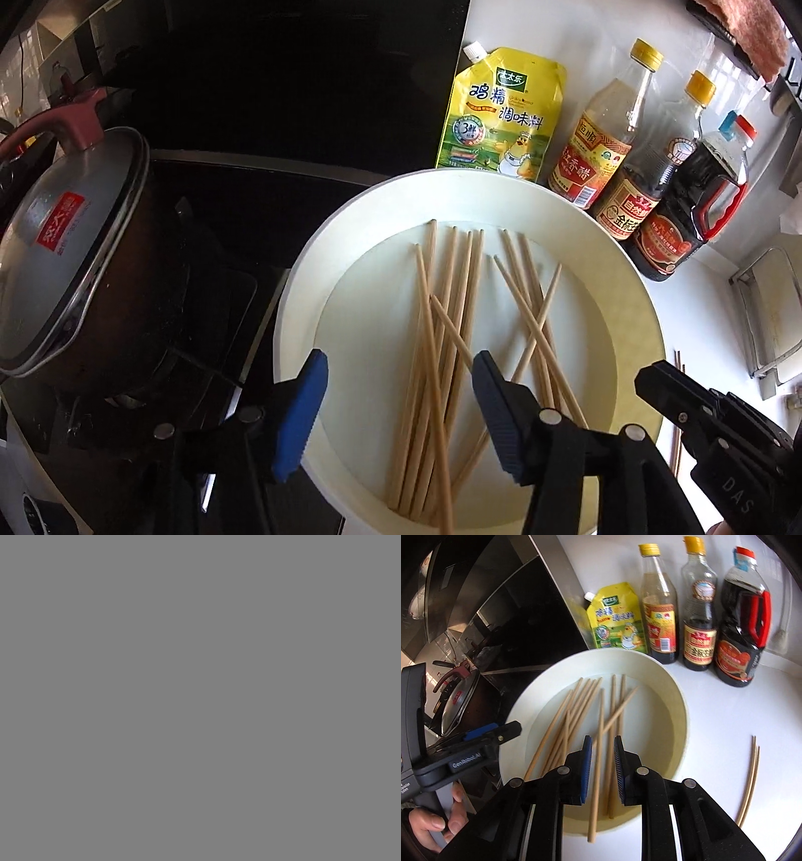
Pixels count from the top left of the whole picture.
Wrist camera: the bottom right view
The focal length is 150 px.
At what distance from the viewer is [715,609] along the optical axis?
168 mm

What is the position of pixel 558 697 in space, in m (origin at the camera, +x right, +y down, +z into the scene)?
(-0.094, -0.018, 0.317)

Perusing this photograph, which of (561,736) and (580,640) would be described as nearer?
(561,736)

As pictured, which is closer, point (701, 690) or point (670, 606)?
point (670, 606)

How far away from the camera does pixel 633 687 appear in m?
0.264

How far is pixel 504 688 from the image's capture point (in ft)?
1.229

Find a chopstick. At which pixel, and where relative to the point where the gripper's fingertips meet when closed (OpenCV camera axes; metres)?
[598,748], offset (-0.007, 0.025, 0.088)

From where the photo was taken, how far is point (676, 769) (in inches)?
4.93

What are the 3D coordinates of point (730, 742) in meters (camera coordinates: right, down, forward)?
(0.201, 0.058, 0.176)

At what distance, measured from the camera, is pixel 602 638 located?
34.9cm

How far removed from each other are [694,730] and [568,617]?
317 mm

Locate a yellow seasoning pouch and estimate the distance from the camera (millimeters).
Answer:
(616, 620), 309 millimeters

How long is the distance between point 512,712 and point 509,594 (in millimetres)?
278

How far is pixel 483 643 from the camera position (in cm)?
98.5

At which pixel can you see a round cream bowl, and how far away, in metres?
(682,710), 0.164 metres

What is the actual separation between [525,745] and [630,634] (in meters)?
0.320

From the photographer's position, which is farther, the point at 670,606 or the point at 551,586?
the point at 551,586

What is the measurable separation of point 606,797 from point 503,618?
19.07 inches

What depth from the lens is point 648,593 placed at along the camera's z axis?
19.9cm

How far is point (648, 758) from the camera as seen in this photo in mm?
192
